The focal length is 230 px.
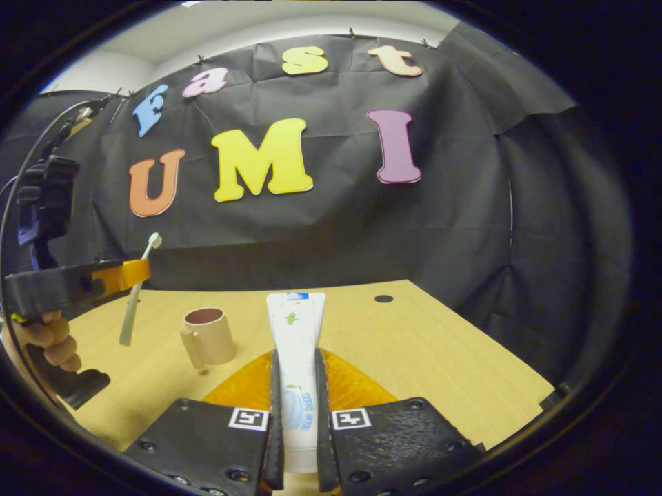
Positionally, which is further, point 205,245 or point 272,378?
point 205,245

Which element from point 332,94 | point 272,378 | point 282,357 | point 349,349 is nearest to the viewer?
point 272,378

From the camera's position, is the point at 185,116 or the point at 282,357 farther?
the point at 185,116

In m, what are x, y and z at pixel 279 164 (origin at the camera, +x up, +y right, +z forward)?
(0.329, -0.168, 0.695)

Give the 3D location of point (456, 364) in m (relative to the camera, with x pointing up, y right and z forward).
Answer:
(-0.214, 0.219, 0.273)

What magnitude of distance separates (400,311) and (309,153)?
61.1cm

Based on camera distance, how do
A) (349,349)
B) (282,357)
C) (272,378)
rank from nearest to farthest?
1. (272,378)
2. (282,357)
3. (349,349)

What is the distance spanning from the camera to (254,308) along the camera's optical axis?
1.849ft

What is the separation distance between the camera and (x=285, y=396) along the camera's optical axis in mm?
96

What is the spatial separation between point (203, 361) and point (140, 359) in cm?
17.2

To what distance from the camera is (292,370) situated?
0.373 feet

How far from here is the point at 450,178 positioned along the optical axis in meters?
0.639

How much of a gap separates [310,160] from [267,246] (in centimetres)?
36.5

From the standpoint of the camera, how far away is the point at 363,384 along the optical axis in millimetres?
91

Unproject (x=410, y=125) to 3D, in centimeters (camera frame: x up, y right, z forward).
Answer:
(47.5, 29.1, 61.4)

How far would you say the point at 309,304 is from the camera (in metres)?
0.159

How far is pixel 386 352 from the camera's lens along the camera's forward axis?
346mm

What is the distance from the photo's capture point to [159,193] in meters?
0.695

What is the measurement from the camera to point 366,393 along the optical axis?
0.082m

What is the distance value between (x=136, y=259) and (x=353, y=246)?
3.095ft

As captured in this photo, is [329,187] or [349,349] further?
[329,187]

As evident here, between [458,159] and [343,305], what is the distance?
2.218 feet

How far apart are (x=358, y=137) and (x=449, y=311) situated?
0.646m
